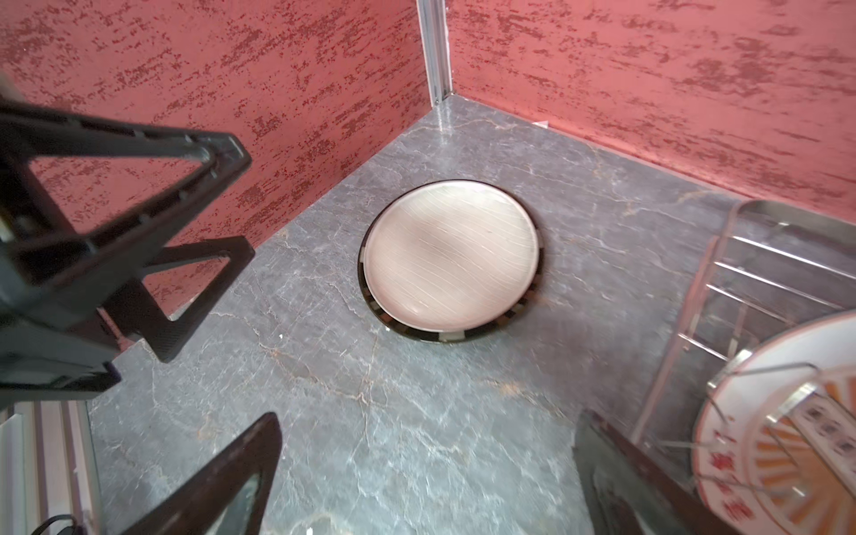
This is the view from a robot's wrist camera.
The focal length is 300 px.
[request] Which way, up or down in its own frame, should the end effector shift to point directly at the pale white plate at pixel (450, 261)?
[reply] down
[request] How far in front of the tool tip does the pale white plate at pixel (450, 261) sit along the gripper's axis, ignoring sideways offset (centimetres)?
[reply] 26.0 cm
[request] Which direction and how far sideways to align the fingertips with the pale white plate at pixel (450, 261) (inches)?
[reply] right by 1.4 in
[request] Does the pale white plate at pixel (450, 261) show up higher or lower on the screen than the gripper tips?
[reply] higher
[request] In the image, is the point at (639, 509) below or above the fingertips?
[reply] below
